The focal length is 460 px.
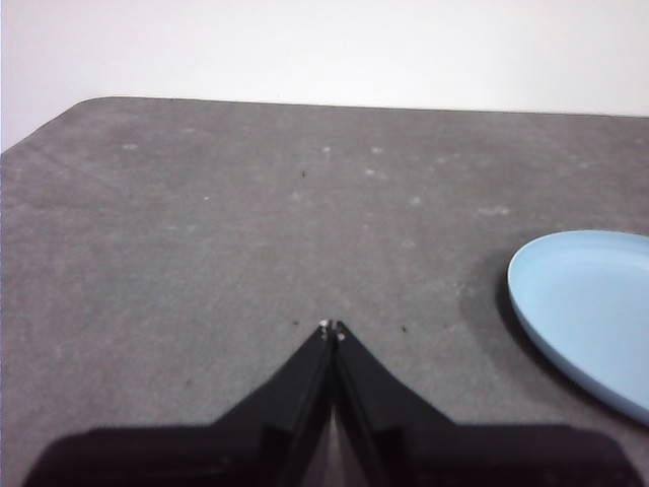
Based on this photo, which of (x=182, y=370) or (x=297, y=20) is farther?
(x=297, y=20)

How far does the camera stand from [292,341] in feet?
0.96

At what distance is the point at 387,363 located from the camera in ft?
0.92

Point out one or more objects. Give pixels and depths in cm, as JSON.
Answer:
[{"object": "plate", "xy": [587, 318], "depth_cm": 32.1}]

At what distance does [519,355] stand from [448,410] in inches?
2.74

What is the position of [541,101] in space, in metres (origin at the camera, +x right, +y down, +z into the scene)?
(0.349, -0.238, 0.775)

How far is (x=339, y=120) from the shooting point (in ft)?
2.26

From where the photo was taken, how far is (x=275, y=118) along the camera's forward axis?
26.75 inches

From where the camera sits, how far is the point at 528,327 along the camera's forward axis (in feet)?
0.93

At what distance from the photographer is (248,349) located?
285mm

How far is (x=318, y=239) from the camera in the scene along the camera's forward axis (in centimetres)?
39.8

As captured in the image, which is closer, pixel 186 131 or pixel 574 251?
pixel 574 251

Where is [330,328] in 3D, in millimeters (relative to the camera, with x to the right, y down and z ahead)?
(-1, 23, 124)

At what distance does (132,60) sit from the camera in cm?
70.8

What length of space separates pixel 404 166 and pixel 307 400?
486 millimetres

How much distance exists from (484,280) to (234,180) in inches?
10.90

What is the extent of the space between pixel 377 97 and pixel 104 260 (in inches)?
21.14

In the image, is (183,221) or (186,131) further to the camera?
(186,131)
